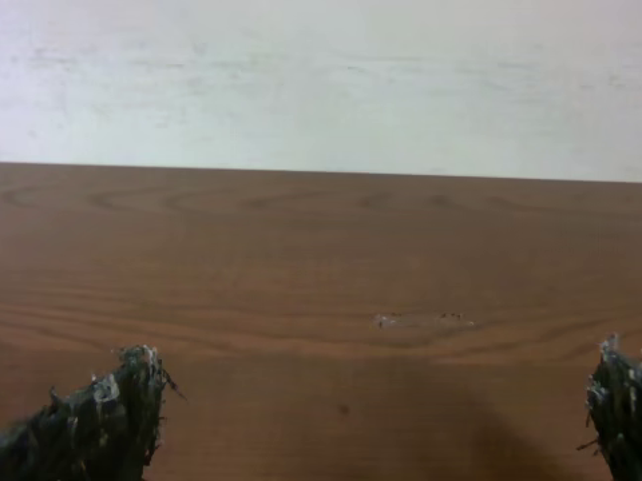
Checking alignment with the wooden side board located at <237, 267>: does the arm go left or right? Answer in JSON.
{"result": "left"}
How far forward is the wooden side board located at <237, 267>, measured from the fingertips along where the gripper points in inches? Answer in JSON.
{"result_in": 11.5}
